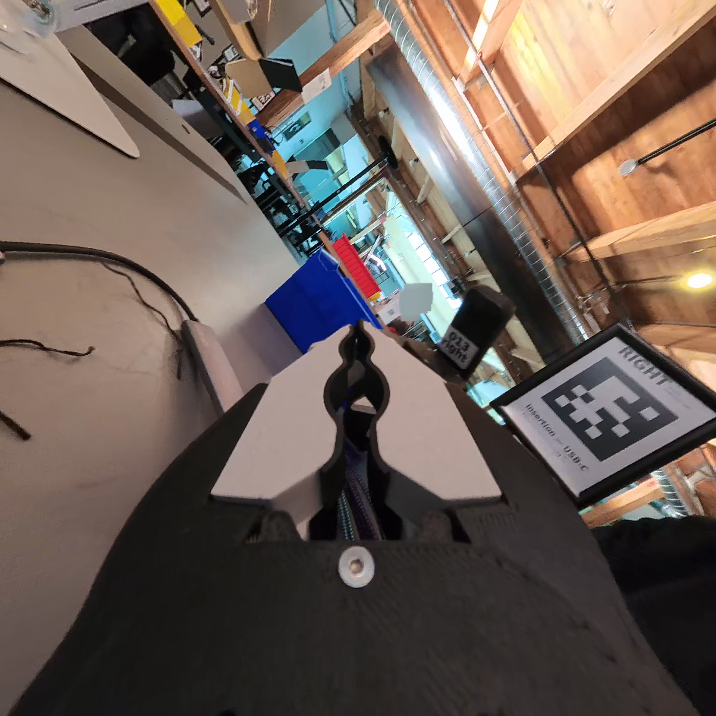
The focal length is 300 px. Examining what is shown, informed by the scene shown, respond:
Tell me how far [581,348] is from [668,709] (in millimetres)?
748

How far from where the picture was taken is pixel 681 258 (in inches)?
114.05

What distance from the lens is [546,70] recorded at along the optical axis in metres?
2.996

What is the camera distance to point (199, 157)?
0.554 metres

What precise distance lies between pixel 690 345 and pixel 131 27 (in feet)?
17.101

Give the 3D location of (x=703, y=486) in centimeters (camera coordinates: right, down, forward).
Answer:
(457.8, 170.9, 398.4)

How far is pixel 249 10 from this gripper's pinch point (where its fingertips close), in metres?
0.341

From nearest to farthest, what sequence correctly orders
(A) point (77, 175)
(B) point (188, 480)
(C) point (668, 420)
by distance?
1. (B) point (188, 480)
2. (A) point (77, 175)
3. (C) point (668, 420)

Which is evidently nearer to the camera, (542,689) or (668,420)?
(542,689)

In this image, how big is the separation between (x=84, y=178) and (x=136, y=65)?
2532 millimetres

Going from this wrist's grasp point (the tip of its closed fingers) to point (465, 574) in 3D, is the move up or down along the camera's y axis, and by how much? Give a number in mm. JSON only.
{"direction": "down", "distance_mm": 50}

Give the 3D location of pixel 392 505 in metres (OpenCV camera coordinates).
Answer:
(0.009, 0.037, 0.076)

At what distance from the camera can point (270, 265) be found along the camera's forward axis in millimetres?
545

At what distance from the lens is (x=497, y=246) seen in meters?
4.200

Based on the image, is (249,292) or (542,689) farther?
(249,292)

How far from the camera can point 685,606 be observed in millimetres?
260

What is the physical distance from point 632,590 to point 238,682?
0.429 m

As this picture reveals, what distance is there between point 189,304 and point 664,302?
4788 millimetres

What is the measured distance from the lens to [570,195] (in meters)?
3.646

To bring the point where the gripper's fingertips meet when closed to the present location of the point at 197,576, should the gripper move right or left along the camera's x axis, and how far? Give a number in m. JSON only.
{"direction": "left", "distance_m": 0.026}

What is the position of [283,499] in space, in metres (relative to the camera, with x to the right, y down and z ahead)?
(-0.016, 0.030, 0.064)

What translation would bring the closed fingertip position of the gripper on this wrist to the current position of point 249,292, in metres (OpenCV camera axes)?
(-0.134, -0.065, 0.220)

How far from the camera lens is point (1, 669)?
7.4 cm

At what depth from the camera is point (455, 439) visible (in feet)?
0.250

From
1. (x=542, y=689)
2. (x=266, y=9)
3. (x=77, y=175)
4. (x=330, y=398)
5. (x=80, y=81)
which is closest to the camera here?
(x=542, y=689)

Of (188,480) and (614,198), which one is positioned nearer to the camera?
(188,480)

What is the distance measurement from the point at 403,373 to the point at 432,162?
4892mm
